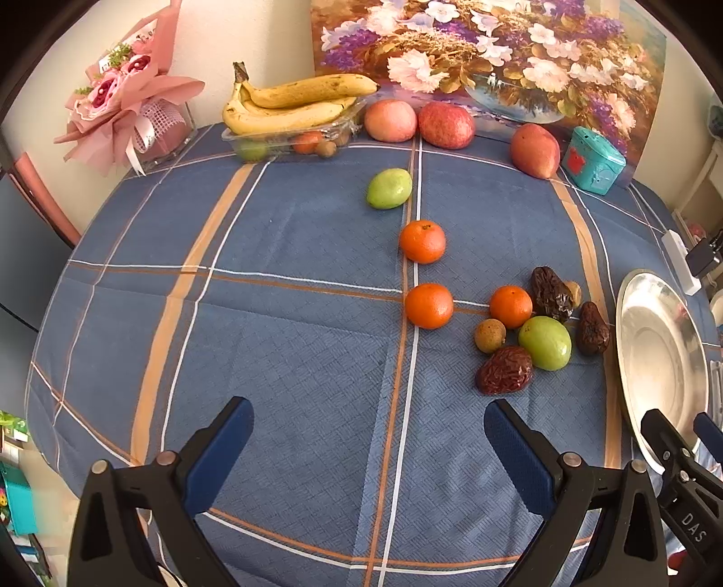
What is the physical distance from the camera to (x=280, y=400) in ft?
0.640

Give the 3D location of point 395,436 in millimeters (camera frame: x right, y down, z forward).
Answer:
(21, 84, 182)

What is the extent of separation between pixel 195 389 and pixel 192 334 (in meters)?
0.053

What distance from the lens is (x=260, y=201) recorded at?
289 mm

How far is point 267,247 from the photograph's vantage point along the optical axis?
0.257 m

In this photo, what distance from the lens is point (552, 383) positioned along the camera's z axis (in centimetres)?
19.0

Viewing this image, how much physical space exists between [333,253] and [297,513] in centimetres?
22.0

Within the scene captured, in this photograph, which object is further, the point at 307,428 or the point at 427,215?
the point at 427,215

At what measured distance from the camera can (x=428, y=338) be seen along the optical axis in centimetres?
21.3

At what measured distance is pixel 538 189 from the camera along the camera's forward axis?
11.21 inches

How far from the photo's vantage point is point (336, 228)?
26.3 cm

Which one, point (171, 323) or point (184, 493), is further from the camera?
point (171, 323)

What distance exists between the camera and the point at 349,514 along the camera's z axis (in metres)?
0.157

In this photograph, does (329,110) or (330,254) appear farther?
(329,110)

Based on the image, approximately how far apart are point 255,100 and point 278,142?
0.091 m

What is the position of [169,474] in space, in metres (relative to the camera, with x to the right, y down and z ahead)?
(-0.055, 0.044, 0.054)

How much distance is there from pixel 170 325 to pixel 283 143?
259 millimetres
